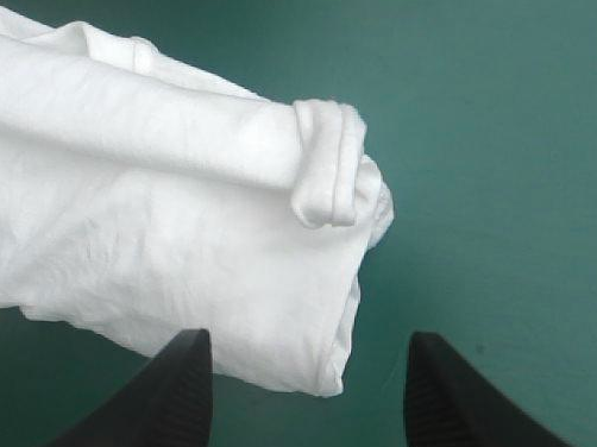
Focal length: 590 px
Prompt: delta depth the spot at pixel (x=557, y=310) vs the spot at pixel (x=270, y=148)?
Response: 3.4 cm

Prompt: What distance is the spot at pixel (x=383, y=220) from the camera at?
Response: 24.9 cm

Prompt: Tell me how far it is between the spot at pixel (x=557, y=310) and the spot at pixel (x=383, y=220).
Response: 8.5 cm

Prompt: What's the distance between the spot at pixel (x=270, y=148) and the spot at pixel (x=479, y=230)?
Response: 10.3 cm

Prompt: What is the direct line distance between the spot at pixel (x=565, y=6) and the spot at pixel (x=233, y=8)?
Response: 14.8 cm

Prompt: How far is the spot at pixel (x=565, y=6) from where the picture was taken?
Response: 25.9 cm

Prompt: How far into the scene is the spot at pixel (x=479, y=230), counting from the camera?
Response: 25.9 cm

